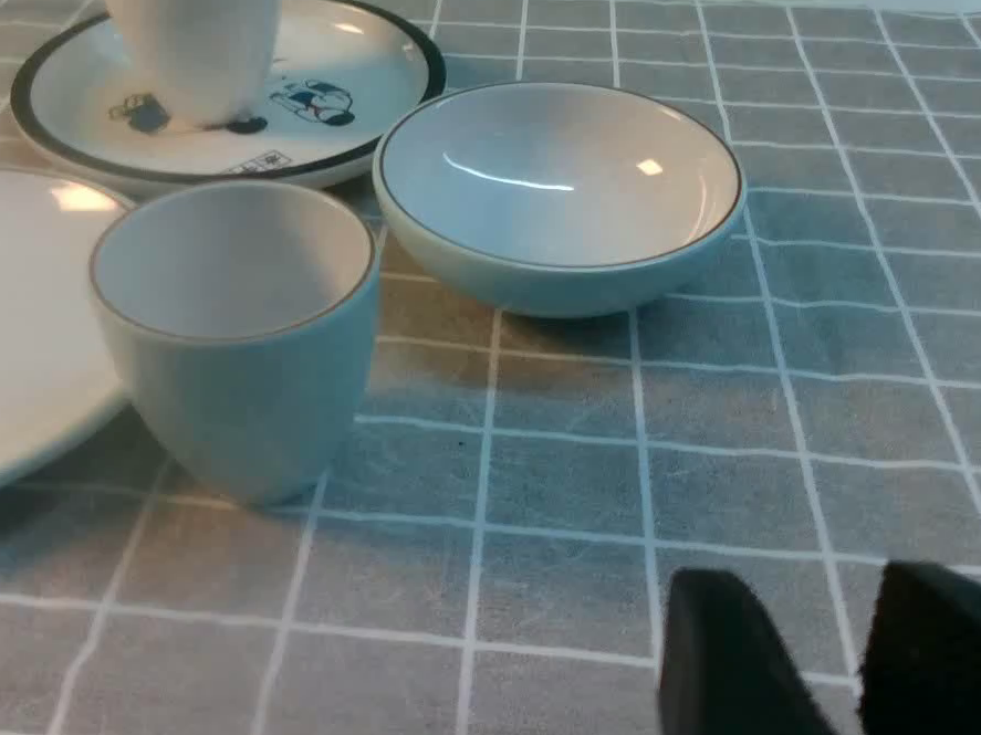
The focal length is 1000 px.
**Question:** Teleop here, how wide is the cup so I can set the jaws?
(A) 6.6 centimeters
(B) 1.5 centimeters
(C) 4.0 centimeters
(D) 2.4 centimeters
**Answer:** A

